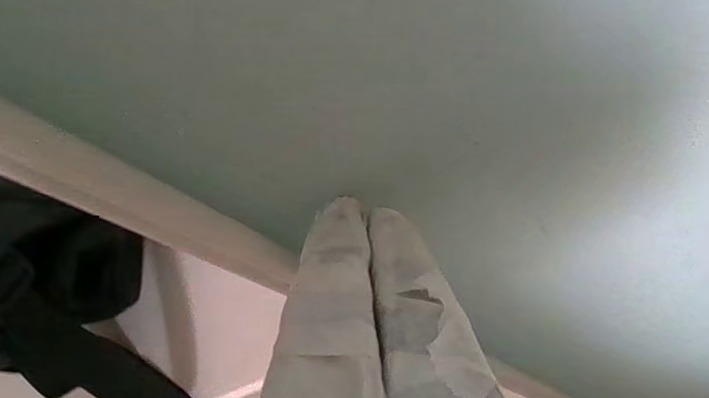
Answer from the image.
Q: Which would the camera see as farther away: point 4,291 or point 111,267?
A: Point 111,267
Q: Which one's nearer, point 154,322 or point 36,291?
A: Point 36,291
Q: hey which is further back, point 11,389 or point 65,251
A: Point 11,389
